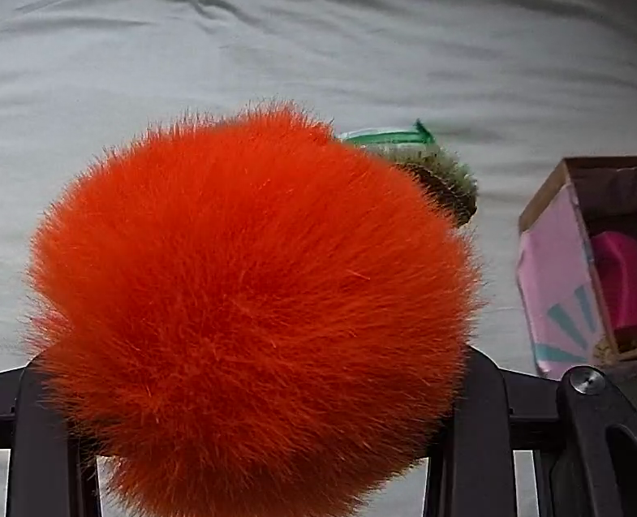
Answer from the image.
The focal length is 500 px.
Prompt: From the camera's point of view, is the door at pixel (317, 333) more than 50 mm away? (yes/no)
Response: no door visible

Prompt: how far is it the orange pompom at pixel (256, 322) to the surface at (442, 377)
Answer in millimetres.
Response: about 30 mm

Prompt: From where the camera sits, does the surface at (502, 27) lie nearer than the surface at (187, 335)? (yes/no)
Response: no

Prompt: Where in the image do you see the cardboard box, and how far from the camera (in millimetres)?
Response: (556, 273), 376 mm

